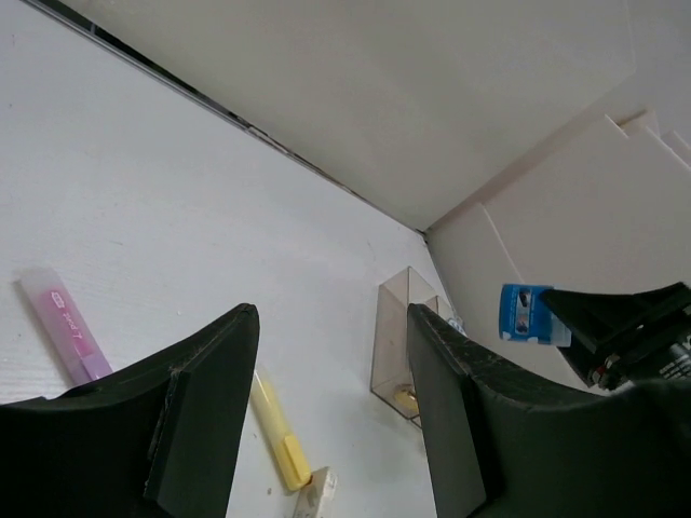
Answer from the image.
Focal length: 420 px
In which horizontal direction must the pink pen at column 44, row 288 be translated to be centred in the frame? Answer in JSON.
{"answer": "right"}

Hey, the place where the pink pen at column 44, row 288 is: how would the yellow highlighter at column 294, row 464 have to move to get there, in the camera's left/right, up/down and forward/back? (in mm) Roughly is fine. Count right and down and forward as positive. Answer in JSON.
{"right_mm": -167, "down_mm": -158, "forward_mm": -73}

